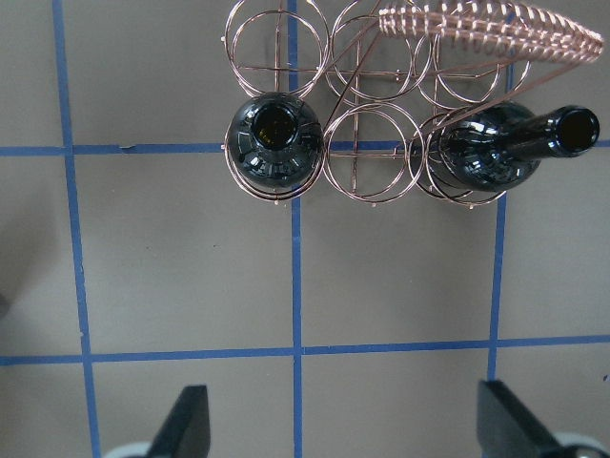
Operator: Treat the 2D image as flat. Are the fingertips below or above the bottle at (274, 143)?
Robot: The fingertips appear below the bottle at (274, 143) in the 2D image.
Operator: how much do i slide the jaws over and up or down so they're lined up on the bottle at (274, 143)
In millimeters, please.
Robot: 30 mm left and 97 mm up should do it.
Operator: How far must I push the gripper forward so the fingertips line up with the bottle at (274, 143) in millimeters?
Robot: That'd be 85 mm.
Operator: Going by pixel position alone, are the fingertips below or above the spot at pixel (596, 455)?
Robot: The fingertips appear above the spot at pixel (596, 455) in the image.
